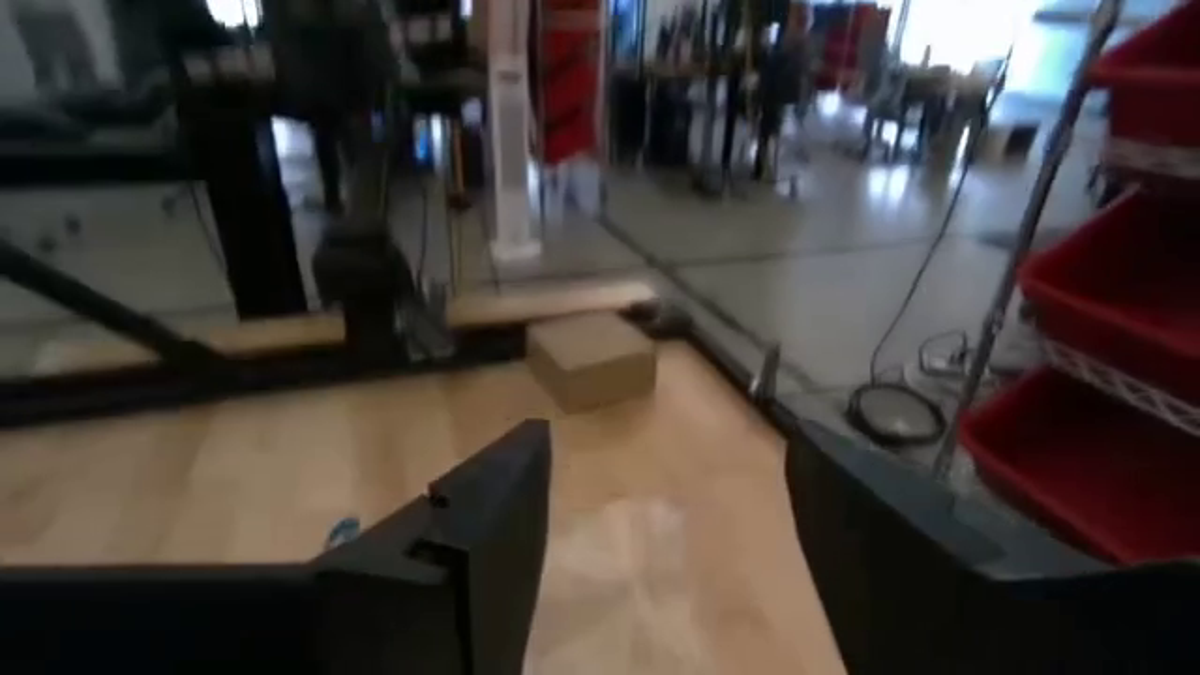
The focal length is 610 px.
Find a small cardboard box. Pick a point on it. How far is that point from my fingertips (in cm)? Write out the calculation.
Where the fingertips would meet: pixel (665, 444), depth ≈ 10.9 cm
Small cardboard box: pixel (589, 355), depth ≈ 61.8 cm
Forward = object depth - fingertip depth = 61.8 - 10.9 = 50.9 cm
Right of the fingertips ≈ -2.7 cm
Down from the fingertips ≈ -0.4 cm
Total distance = √(forward² + right² + down²) = √(50.9² + (-2.7)² + (-0.4)²) = 51.0 cm
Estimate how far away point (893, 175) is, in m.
5.196
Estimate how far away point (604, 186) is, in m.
4.834
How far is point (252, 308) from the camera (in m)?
0.943
